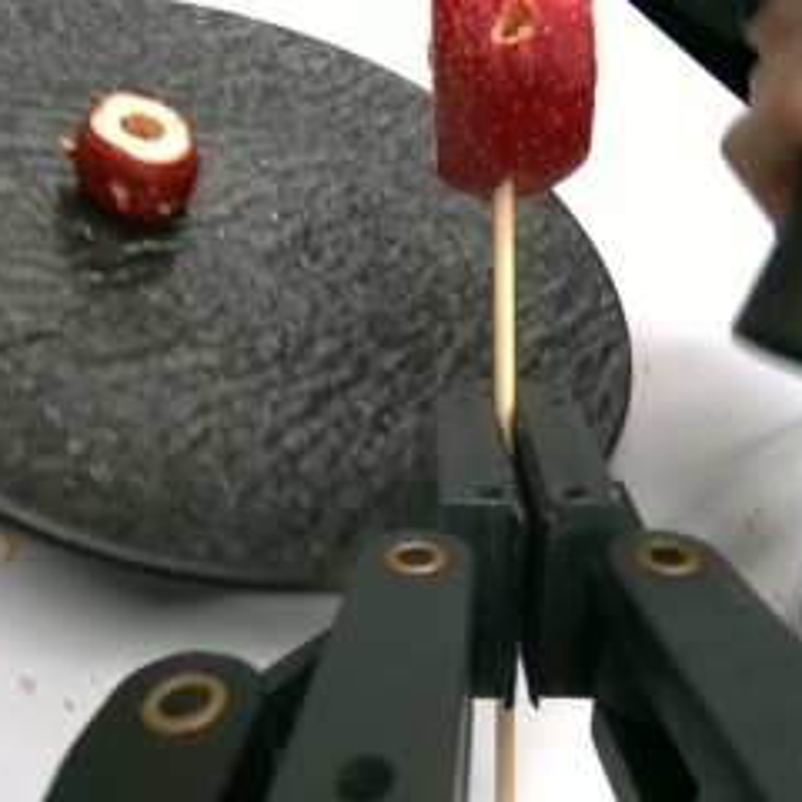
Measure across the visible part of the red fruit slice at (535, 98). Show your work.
True size ≈ 2.0 cm
Edges: (436, 98), (593, 98)
Size in the image = 593 - 436 = 157 px
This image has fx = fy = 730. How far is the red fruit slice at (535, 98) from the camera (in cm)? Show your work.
Distance = focal length × true size / size in the image = 730 × 2.0 / 157 = 9.3 cm
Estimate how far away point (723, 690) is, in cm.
5.3
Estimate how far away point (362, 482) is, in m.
0.15
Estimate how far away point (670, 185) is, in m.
0.35
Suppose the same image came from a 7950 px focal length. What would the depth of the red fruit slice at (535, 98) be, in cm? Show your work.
Distance = focal length × true size / size in the image = 7950 × 2.0 / 157 = 101.3 cm
